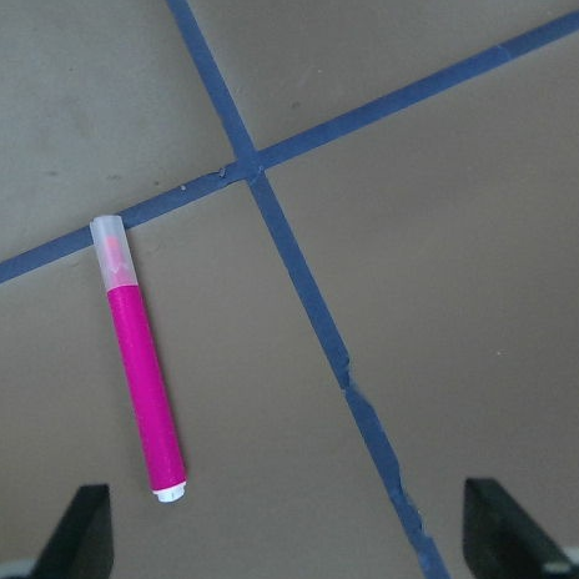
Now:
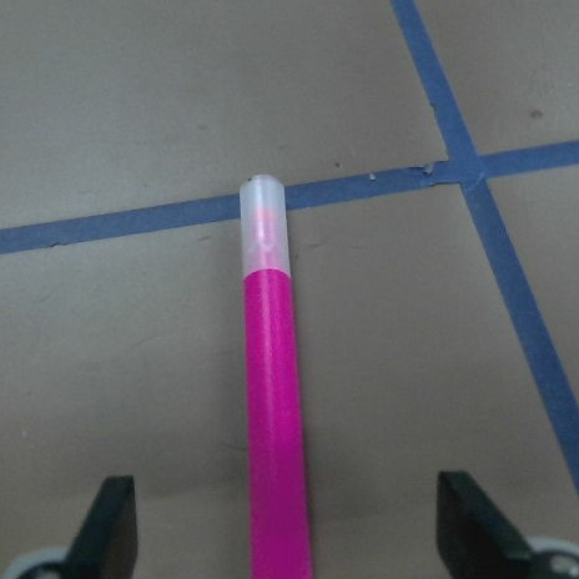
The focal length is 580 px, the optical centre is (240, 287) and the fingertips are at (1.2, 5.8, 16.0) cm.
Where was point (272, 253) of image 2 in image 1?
[121, 273]
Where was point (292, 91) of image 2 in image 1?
[111, 125]
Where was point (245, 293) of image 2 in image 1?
[110, 305]
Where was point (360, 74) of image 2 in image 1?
[160, 96]
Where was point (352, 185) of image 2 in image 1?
[170, 198]
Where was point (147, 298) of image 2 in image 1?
[48, 320]
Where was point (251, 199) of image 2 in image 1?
[98, 233]
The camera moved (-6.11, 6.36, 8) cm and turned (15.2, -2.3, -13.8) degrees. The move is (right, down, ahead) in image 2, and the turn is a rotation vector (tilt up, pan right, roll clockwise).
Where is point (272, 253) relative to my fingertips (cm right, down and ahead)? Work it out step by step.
Same point in image 1: (121, 273)
Lens distortion: small
Without the rotation = (121, 273) rotated by (-15.2, 2.3, 13.8) degrees = (131, 402)
Parallax in y = 402 - 253 = 149 px
Pixels from centre = 402 - 287 = 115 px
Depth = (focal length · move down - pixels from centre · move ahead) / parallax = (580 · 6.36 - 115 · 8) / 149 = (3688.8 - 920) / 149 = 2768.8 / 149 = 18.6 cm
Right of the camera = (x - centre x) · depth / focal length = (272 - 240) · 18.6 / 580 = 1.0 cm
Down from the camera = (y - centre y) · depth / focal length = (253 - 287) · 18.6 / 580 = -1.1 cm
From the fingertips = (right, down, depth) - fingertips = (1.0, -1.1, 18.6) - (1.2, 5.8, 16.0) = (-0.2, -6.9, 2.6) cm
Between the fingers? no
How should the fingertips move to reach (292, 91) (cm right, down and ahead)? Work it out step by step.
Same point in image 1: (111, 125)
Lens distortion: small
Without the rotation = (111, 125) rotated by (-15.2, 2.3, 13.8) degrees = (162, 260)
Parallax in y = 260 - 91 = 169 px
Pixels from centre = 260 - 287 = -27 px
Depth = (focal length · move down - pixels from centre · move ahead) / parallax = (580 · 6.36 - (-27) · 8) / 169 = (3688.8 - (-216)) / 169 = 3904.8 / 169 = 23.1 cm
Right of the camera = (x - centre x) · depth / focal length = (292 - 240) · 23.1 / 580 = 2.1 cm
Down from the camera = (y - centre y) · depth / focal length = (91 - 287) · 23.1 / 580 = -7.8 cm
From the fingertips = (right, down, depth) - fingertips = (2.1, -7.8, 23.1) - (1.2, 5.8, 16.0) = (0.9, -13.6, 7.1) cm
Between the fingers? no
